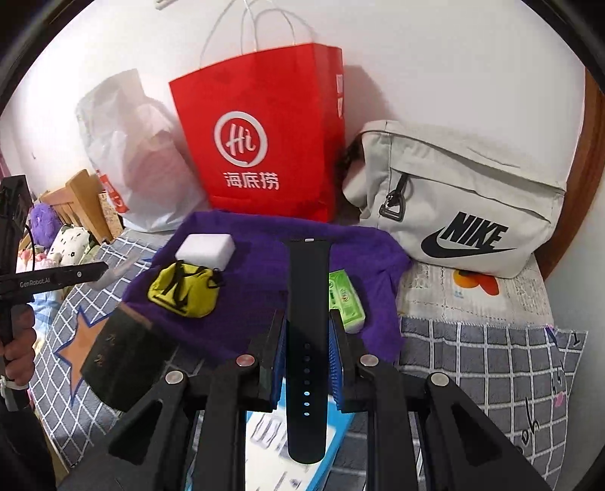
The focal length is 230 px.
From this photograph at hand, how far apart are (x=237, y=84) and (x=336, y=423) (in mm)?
357

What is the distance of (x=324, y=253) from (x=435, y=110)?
1.083ft

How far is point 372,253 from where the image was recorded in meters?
0.288

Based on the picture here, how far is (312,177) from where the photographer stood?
0.291 meters

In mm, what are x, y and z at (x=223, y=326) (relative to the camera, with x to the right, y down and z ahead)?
(-101, 83, 259)

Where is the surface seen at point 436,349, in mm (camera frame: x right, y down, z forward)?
(144, 103, 217)

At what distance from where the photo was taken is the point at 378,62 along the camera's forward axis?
24.2cm

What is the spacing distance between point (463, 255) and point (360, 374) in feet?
0.882

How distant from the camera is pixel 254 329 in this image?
0.841 feet

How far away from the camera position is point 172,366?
0.744 feet

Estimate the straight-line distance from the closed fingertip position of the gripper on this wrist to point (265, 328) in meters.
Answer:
0.144

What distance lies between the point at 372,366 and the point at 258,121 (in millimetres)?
283

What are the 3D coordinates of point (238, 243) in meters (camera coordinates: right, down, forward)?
(-0.108, -0.021, 0.353)

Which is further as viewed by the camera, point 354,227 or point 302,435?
point 354,227

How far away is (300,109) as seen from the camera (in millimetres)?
226

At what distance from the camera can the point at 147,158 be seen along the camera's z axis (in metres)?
0.295

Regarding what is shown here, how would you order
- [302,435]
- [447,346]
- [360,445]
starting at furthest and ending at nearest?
[447,346]
[360,445]
[302,435]

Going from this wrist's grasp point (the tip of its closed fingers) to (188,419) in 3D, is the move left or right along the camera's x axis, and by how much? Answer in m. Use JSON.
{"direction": "left", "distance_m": 0.038}

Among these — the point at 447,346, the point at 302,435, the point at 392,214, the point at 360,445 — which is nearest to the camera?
the point at 302,435

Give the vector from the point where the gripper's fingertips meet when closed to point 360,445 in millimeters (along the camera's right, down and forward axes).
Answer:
(49, 142, 33)

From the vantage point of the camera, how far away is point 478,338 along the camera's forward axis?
0.217 m

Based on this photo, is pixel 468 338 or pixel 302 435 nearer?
pixel 302 435

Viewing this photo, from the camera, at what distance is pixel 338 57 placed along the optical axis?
0.227 meters

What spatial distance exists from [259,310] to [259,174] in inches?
7.27

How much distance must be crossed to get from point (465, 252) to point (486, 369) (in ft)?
0.504

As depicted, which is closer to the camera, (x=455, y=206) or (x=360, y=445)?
(x=360, y=445)

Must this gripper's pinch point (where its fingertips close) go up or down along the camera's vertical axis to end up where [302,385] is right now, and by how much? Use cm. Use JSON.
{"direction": "down", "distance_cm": 2.1}
